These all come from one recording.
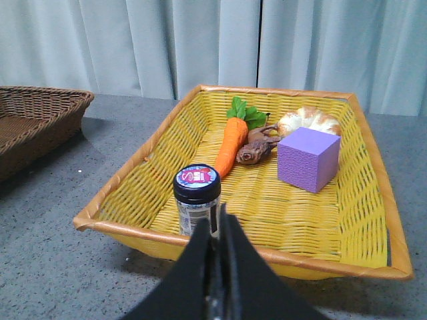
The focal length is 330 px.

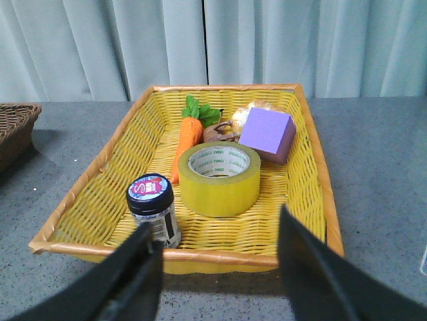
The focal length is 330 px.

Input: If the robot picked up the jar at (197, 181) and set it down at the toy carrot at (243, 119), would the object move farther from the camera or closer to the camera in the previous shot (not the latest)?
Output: farther
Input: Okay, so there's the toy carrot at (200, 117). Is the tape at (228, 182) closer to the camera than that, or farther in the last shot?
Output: closer
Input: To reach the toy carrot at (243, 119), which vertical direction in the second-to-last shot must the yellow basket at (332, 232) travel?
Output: up
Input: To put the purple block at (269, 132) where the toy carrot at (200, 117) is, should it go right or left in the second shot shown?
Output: left
